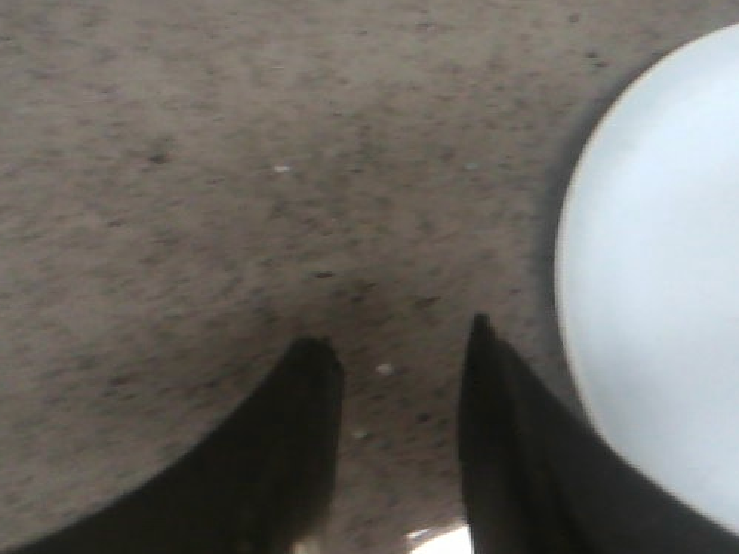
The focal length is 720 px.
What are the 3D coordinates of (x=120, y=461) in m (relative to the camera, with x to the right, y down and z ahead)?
(-0.070, 0.051, 0.214)

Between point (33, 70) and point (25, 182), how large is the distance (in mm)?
36

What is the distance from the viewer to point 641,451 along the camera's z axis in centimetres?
20.3

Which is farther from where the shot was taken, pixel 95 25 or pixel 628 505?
pixel 95 25

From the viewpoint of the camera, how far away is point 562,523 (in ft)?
0.239

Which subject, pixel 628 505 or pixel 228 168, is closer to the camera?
pixel 628 505

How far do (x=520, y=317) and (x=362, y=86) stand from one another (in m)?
0.089

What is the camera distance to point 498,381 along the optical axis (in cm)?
10.8

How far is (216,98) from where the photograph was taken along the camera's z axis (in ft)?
0.754

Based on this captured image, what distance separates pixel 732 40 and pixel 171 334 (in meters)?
0.192

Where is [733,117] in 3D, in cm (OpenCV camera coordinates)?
(11.7, -5.1, 22.7)

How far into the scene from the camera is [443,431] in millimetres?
216

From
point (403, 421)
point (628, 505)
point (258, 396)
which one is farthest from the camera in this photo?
point (403, 421)

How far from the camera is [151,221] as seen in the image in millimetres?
224

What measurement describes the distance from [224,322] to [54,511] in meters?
0.068

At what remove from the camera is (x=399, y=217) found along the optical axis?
0.740 ft

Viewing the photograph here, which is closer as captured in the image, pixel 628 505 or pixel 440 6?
pixel 628 505

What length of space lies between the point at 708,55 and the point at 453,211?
92 millimetres

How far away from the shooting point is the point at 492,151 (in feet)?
0.752

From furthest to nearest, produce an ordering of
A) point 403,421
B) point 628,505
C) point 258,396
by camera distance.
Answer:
point 403,421 → point 258,396 → point 628,505

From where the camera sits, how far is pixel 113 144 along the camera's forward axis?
0.744 ft

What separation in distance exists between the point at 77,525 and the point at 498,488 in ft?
0.169

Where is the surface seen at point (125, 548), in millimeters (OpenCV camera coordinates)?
(-21, 23, 65)
